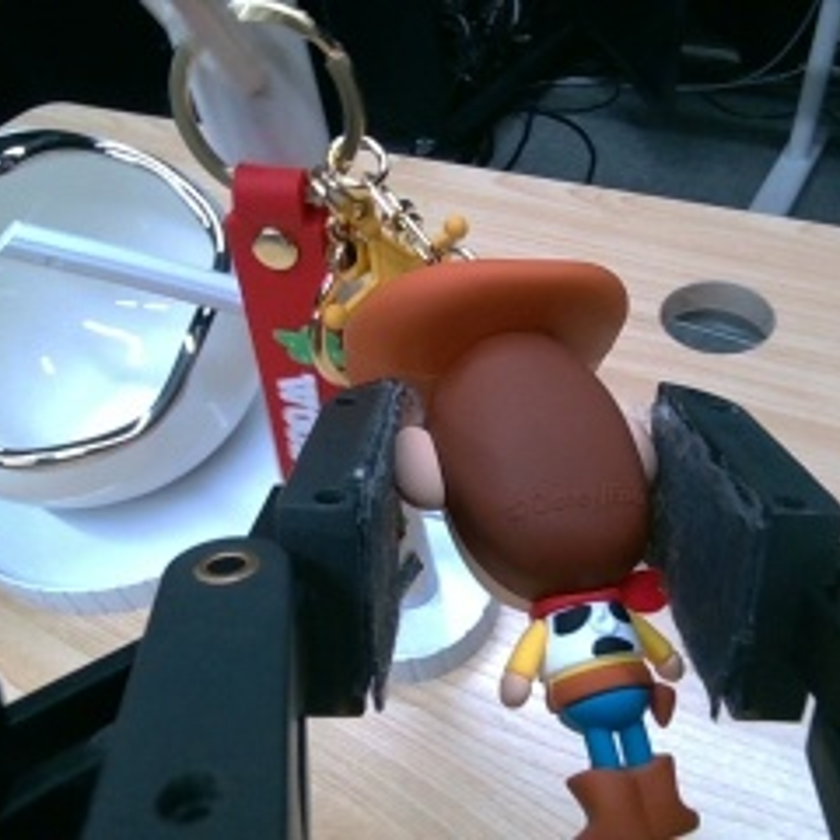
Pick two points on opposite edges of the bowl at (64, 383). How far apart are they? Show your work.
True size ≈ 12.5 cm
Edge pixels: (2, 139), (91, 506)
Apparent size = √((91 − 2)² + (506 − 139)²) = 378 px
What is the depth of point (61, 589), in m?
0.269
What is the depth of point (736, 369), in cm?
32.0
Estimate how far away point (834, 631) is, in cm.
7.1
